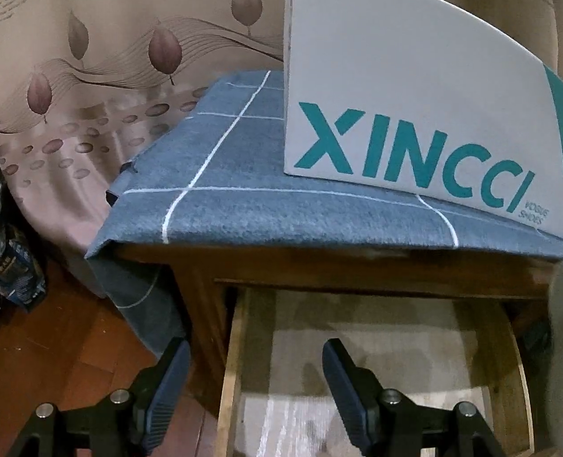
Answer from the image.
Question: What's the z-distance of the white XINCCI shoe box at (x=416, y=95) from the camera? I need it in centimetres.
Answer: 11.2 cm

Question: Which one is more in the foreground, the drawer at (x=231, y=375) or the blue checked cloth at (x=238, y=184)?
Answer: the blue checked cloth

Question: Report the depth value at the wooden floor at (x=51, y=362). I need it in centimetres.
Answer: 46.6 cm

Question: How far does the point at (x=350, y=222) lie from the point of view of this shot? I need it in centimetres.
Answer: 11.2 cm

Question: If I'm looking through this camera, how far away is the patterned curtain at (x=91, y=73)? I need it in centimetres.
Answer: 31.8 cm

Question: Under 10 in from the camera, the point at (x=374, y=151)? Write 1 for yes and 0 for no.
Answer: 1

